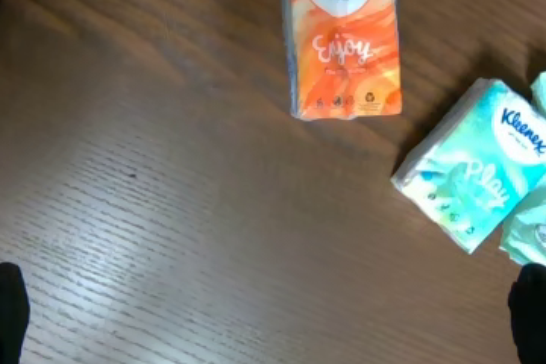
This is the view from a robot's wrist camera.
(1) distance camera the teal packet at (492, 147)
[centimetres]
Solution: 23.8 cm.
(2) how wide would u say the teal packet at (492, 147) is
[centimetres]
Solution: 7.3 cm.
